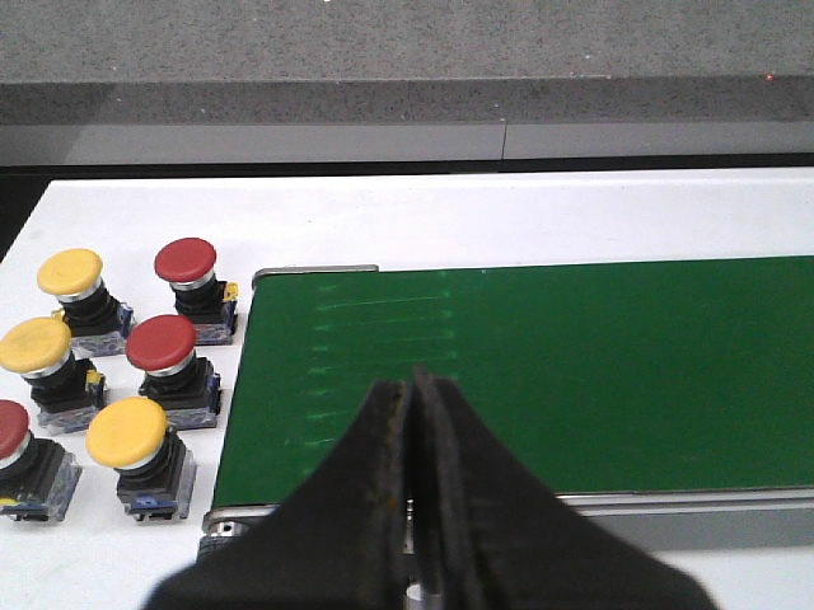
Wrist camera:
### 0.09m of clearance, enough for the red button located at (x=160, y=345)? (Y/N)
Y

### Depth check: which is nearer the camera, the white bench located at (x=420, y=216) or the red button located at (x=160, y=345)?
The red button is nearer.

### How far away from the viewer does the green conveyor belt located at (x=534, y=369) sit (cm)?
33.8cm, roughly.

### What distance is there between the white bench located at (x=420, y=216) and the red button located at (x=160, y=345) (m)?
The distance is about 0.252m.

